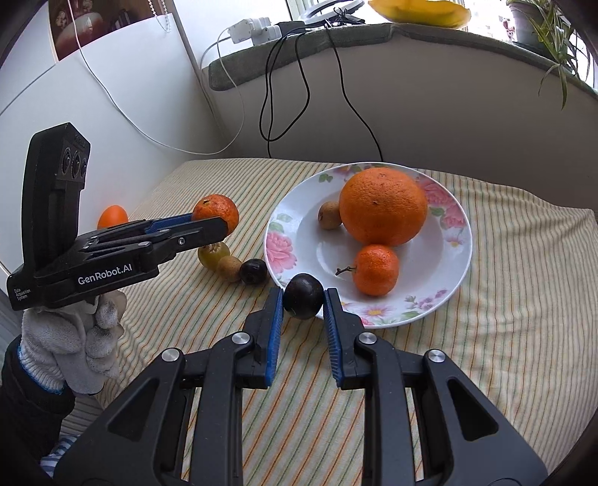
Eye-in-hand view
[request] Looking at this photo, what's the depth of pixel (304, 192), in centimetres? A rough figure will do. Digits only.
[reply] 24
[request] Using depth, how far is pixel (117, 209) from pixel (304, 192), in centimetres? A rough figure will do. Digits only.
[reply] 36
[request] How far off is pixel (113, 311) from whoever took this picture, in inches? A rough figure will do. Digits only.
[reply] 5
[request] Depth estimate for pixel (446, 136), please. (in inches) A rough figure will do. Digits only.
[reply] 13
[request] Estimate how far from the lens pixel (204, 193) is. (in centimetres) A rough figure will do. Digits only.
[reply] 34
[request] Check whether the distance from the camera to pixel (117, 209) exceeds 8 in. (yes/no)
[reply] yes
